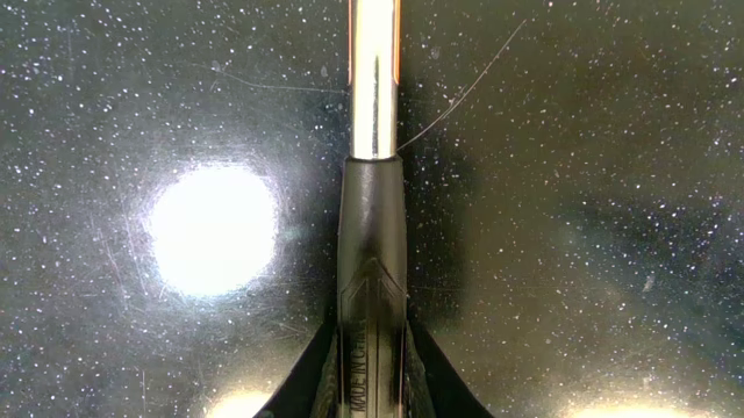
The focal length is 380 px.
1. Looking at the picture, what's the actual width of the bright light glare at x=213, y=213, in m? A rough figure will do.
roughly 0.03 m
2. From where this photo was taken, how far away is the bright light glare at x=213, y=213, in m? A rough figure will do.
roughly 0.09 m
